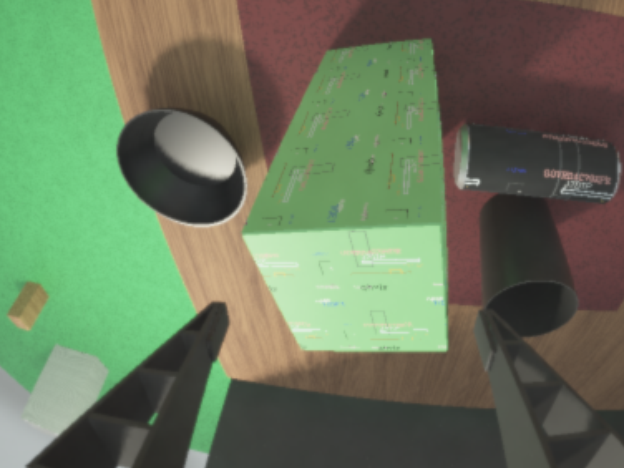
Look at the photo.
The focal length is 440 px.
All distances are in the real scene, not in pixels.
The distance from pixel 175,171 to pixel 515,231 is 326 mm.
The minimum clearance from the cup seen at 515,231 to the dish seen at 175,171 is 212 mm.
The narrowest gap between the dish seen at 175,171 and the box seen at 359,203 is 82 mm.
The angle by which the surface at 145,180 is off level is 61°.
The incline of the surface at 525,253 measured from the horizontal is 88°.
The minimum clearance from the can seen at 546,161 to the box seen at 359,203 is 12 mm.
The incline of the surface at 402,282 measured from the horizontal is 0°.
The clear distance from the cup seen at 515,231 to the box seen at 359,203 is 75 mm.
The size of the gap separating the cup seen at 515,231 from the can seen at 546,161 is 19 mm.
